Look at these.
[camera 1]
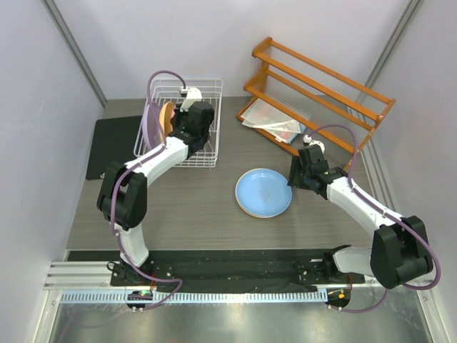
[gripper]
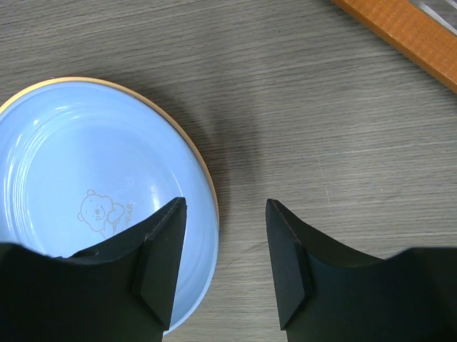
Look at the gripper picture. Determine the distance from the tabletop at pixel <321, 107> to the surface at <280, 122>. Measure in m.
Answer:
0.030 m.
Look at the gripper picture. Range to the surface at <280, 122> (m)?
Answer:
0.202 m.
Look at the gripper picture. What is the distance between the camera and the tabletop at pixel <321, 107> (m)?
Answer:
0.196 m.
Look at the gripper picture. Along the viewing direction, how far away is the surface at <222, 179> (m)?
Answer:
0.217 m.
